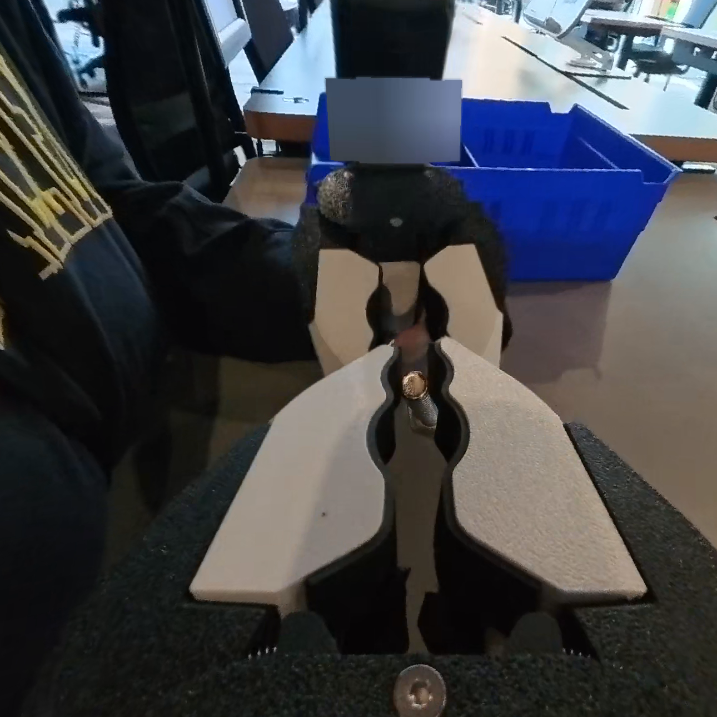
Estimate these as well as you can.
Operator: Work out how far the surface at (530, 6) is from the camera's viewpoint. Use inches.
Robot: 41.3
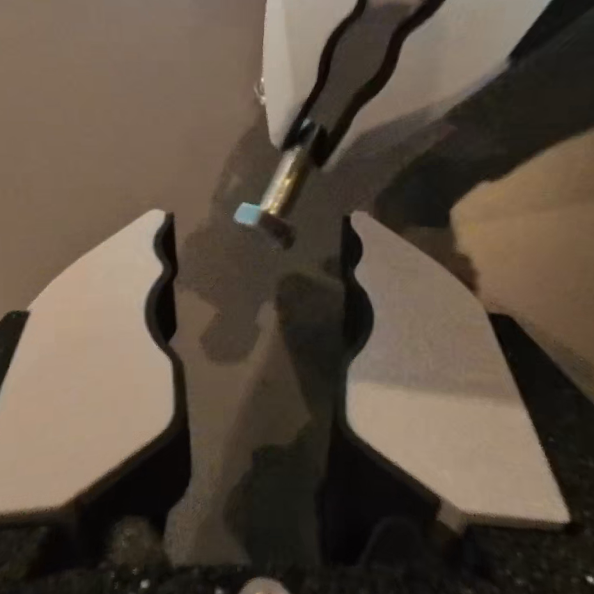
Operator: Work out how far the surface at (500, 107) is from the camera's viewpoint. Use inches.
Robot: 8.0
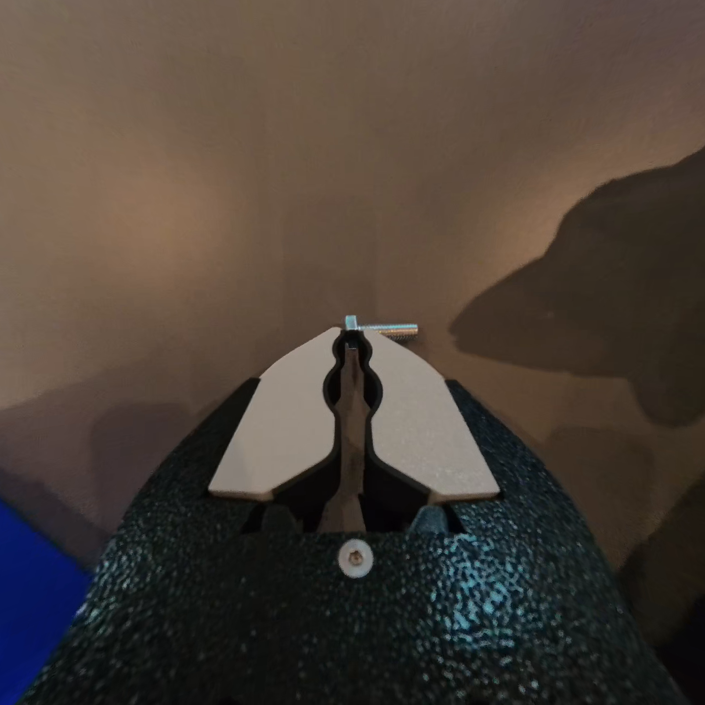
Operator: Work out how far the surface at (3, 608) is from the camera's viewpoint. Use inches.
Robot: 5.2
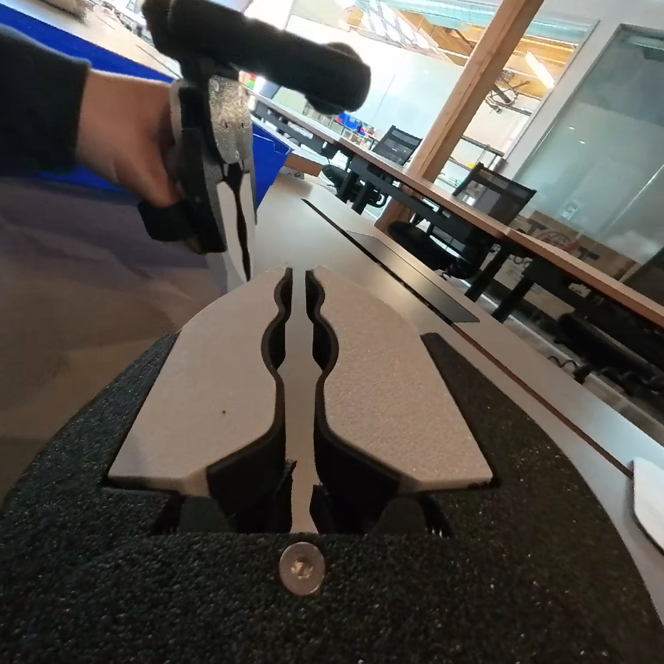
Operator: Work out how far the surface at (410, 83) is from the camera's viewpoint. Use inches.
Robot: 177.8
